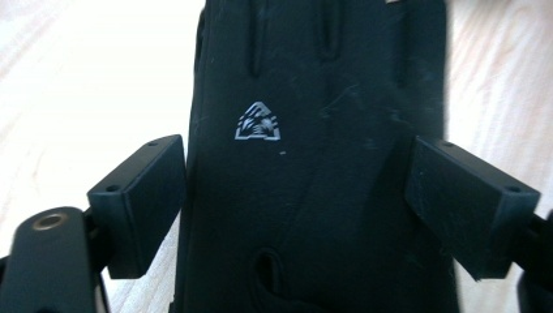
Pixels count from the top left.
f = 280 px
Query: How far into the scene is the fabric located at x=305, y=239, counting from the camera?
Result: 4.2 inches from the camera.
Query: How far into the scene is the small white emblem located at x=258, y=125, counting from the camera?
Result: 4.8 inches from the camera.
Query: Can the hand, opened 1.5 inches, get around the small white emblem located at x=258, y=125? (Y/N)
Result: Y
